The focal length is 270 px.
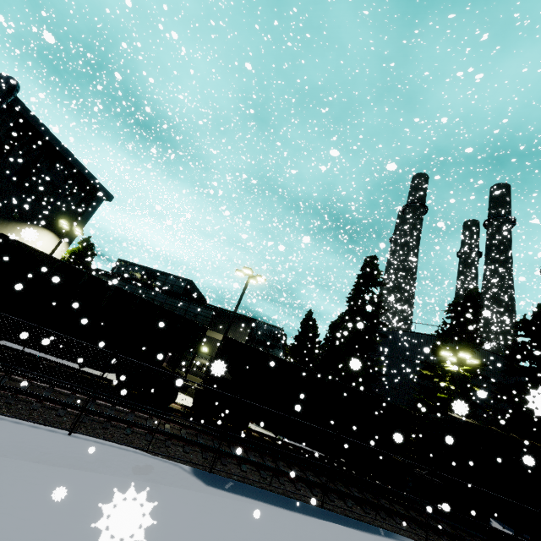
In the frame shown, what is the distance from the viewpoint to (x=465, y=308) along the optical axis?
23.4m

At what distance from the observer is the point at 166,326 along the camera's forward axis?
1341 cm

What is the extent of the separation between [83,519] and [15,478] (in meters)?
1.35

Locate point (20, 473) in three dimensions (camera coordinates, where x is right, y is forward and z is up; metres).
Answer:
(-4.12, 4.46, -3.35)

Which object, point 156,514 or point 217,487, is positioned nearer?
point 156,514

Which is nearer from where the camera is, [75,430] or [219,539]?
[219,539]

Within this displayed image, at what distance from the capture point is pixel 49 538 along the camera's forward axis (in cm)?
345

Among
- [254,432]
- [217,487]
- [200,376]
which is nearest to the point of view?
[217,487]

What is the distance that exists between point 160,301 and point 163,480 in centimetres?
2144

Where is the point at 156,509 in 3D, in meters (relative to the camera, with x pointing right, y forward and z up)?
(-2.08, 4.95, -4.37)

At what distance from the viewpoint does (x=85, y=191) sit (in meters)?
29.0

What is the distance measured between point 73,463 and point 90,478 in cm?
124

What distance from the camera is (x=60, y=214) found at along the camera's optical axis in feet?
89.4

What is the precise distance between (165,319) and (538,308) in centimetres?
2996

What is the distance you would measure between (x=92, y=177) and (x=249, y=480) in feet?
103

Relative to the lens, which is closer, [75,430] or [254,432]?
[75,430]

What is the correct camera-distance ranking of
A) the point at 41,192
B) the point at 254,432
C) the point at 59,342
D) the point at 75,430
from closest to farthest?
the point at 75,430 → the point at 59,342 → the point at 254,432 → the point at 41,192

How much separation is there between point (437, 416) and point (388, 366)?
40.5ft

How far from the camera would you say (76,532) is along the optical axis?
371 cm

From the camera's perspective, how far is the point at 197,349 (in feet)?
45.9

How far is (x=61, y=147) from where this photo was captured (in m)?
25.0

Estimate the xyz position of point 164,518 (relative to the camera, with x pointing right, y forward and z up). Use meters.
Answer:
(-1.87, 4.78, -4.38)

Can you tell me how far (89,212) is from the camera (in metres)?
29.5
